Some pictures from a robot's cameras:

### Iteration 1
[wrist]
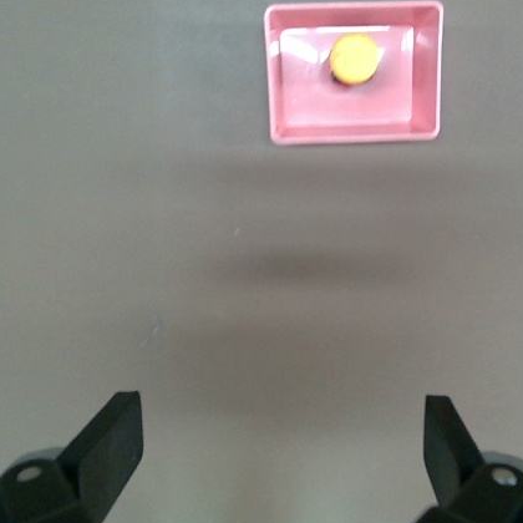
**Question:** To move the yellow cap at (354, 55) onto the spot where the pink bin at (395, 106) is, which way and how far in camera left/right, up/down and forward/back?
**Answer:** 4.5 cm right, 2.4 cm down, 7.0 cm forward


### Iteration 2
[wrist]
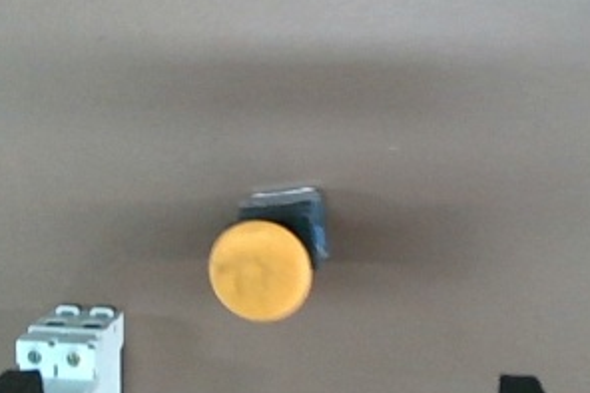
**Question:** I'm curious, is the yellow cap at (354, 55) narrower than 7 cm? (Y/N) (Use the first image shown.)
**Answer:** Y

